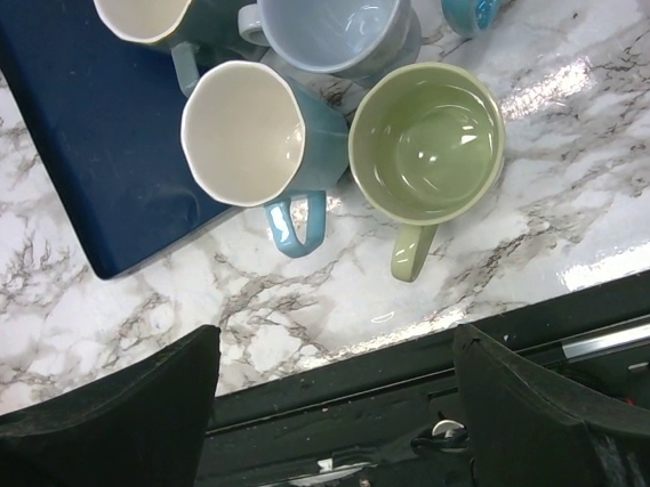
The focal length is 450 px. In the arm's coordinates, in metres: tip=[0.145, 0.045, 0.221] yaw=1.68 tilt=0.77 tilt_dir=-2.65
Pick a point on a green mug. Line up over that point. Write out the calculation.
Green mug: pixel (427, 131)
Going straight down, the gripper lands at: (423, 269)
Error right in the picture: about -0.009 m
Error up in the picture: about 0.093 m
Picture right, in the arm's axes = (cos(yaw), sin(yaw)) = (cos(1.68), sin(1.68)) = (-0.109, 0.994)
Picture up, in the arm's axes = (-sin(yaw), cos(yaw)) = (-0.994, -0.109)
Move = error right * picture right + error up * picture up = -0.009 * (-0.109, 0.994) + 0.093 * (-0.994, -0.109) = (-0.091, -0.019) m
Goal = tip + move = (0.145, 0.045) + (-0.091, -0.019) = (0.054, 0.026) m
Distance to move = sqrt((-0.091)^2 + (-0.019)^2) = 0.093 m
Already lined up (within 0.02 m)? 0.093 >= 0.02, so no
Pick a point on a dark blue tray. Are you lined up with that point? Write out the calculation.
Dark blue tray: pixel (101, 102)
Going straight down, the gripper lands at: (423, 269)
Error right in the picture: about -0.322 m
Error up in the picture: about 0.140 m
Picture right, in the arm's axes = (cos(yaw), sin(yaw)) = (cos(1.68), sin(1.68)) = (-0.109, 0.994)
Picture up, in the arm's axes = (-sin(yaw), cos(yaw)) = (-0.994, -0.109)
Move = error right * picture right + error up * picture up = -0.322 * (-0.109, 0.994) + 0.140 * (-0.994, -0.109) = (-0.104, -0.335) m
Goal = tip + move = (0.145, 0.045) + (-0.104, -0.335) = (0.041, -0.290) m
Distance to move = sqrt((-0.104)^2 + (-0.335)^2) = 0.351 m
Lined up (within 0.02 m)? 0.351 >= 0.02, so no
